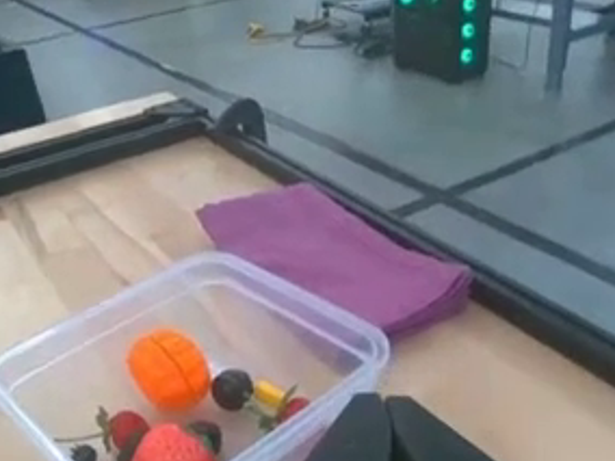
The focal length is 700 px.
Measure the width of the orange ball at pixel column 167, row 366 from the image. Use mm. 53 mm
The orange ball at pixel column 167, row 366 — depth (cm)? 41.1 cm
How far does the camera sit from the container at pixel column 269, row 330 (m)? 0.445 m
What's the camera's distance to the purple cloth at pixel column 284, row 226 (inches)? 23.4 in
